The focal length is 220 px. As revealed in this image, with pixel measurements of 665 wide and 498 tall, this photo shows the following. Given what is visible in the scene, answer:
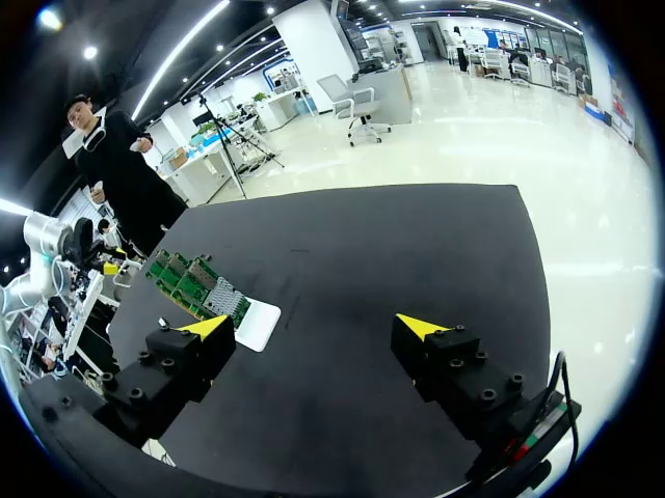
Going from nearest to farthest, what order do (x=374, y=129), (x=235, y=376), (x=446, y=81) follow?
1. (x=235, y=376)
2. (x=374, y=129)
3. (x=446, y=81)

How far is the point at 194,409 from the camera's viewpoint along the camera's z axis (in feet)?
0.81

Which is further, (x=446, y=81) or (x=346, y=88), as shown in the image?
(x=446, y=81)

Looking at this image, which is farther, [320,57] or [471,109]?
[320,57]

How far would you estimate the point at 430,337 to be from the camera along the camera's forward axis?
7.5 cm

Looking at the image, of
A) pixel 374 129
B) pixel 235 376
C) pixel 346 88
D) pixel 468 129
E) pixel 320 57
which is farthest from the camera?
pixel 320 57

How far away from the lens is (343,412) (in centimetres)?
19.7

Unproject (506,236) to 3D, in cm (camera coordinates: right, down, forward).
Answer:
(28.4, -1.0, 24.7)

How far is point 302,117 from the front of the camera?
4702 millimetres

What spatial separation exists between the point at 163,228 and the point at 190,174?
2191 millimetres

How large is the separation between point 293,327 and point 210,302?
125 mm

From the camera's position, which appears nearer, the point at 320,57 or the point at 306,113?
the point at 320,57

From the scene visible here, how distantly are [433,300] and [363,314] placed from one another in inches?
3.74

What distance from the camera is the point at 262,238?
482 millimetres

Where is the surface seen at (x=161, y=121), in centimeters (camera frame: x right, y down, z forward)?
(-384.4, -293.5, 366.4)

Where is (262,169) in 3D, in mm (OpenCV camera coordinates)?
(-891, -1126, 3168)

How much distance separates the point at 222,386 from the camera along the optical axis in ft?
0.88

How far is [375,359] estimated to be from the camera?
229 mm

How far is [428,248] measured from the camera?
0.30m

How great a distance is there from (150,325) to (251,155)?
398.3 cm

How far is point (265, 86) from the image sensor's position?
15.948 ft

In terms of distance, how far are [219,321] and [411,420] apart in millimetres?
219

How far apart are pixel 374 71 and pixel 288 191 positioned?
2.00m
